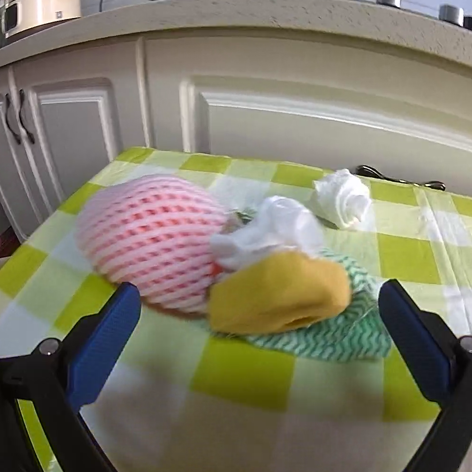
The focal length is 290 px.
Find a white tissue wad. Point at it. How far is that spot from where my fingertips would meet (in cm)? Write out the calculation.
Where the fingertips would meet: pixel (261, 279), depth ≈ 13.1 cm
White tissue wad: pixel (281, 226), depth ≈ 13.8 cm
Ahead = object depth - fingertip depth = 13.8 - 13.1 = 0.7 cm
Right of the fingertips ≈ 1.0 cm
Down from the fingertips ≈ -2.4 cm
Total distance = √(ahead² + right² + down²) = √(0.7² + 1.0² + (-2.4)²) = 2.7 cm
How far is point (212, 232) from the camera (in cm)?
16.6
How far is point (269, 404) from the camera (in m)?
0.134
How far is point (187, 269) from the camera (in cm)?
15.5
